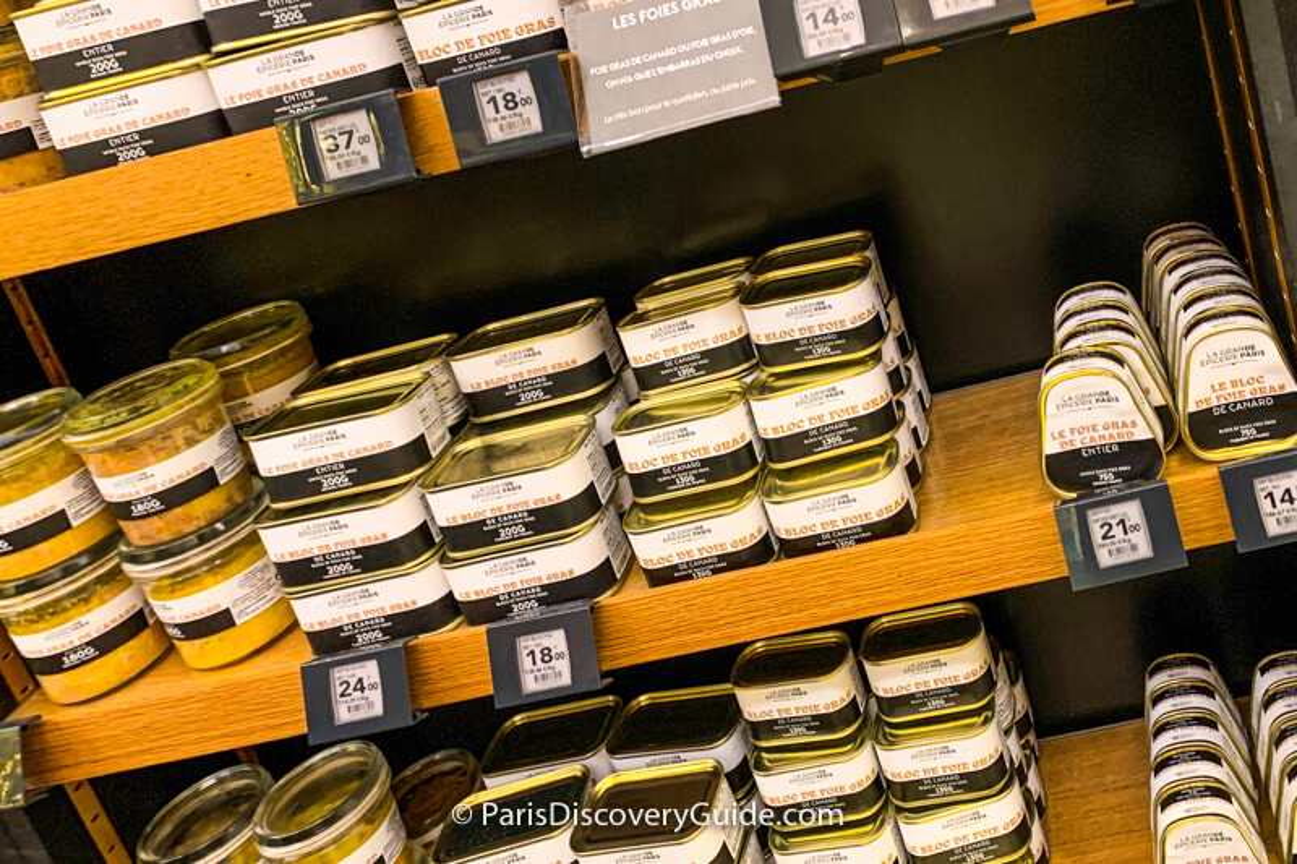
Determine the length of the gold tin lid at pixel 336,407.
Answer:
9.8 centimeters
Jaw opening for the glass jar at pixel 161,451?
Answer:
8.5 centimeters
Where along the depth axis is the glass jar at pixel 161,451, counting from the camera?
Answer:
89.0 centimeters
What's the length of the vector from the glass jar at pixel 161,451 to the glass jar lid at pixel 138,402?
Answer:
3.2 centimeters
Please tell me how long the glass jar lid at pixel 138,402 is.
Answer:
8.4 centimeters
